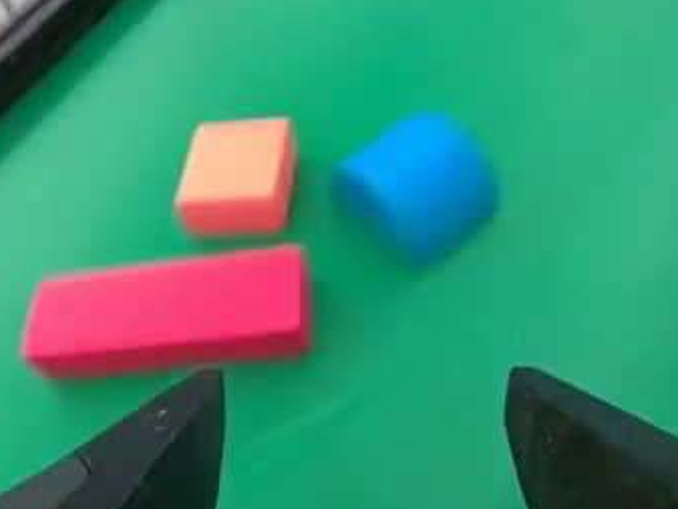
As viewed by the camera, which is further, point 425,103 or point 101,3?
point 101,3

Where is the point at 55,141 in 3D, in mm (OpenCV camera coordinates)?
(-104, -41, 236)

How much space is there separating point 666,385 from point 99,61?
0.230 metres

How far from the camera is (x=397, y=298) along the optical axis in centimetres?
17.1

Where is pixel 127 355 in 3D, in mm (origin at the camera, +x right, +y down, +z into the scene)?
(-54, 26, 163)

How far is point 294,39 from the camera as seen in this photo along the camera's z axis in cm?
24.5

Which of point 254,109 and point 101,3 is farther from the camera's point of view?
point 101,3

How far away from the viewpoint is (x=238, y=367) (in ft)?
0.547

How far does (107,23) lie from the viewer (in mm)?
276

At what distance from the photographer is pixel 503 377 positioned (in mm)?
153

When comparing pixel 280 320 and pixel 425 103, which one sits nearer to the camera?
pixel 280 320

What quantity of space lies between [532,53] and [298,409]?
13.8cm

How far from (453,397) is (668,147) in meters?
0.094

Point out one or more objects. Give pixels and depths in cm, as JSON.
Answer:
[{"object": "salmon cube", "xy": [240, 174], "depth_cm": 18.5}, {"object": "rounded blue block", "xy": [417, 184], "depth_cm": 16.7}, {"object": "red bar", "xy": [167, 306], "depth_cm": 16.3}]

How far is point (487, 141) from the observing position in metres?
0.198

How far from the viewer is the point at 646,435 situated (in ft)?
0.266

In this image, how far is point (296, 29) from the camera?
0.815ft

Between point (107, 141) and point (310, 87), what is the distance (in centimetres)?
7.5
